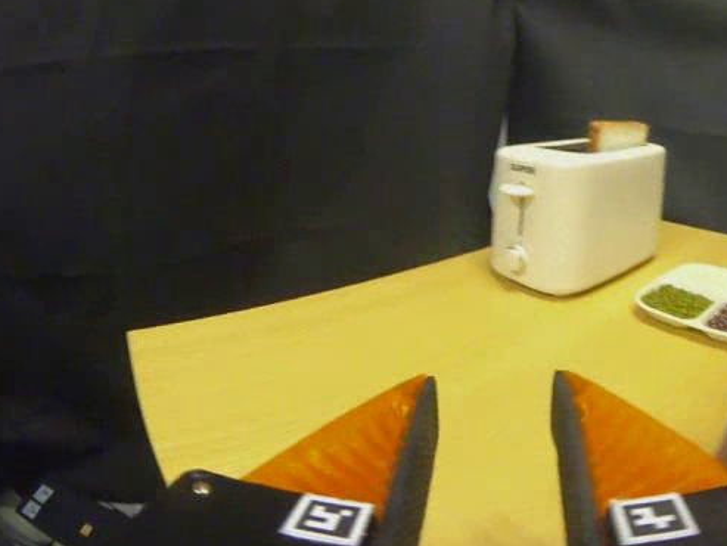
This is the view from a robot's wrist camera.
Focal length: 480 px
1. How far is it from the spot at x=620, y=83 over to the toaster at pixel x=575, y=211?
44 centimeters
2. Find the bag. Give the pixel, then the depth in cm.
I can't spot any bag.
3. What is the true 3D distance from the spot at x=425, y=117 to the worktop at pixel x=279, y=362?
56 centimeters
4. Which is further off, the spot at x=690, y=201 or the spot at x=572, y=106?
the spot at x=572, y=106
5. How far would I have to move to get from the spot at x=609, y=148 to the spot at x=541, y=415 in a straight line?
30 centimeters
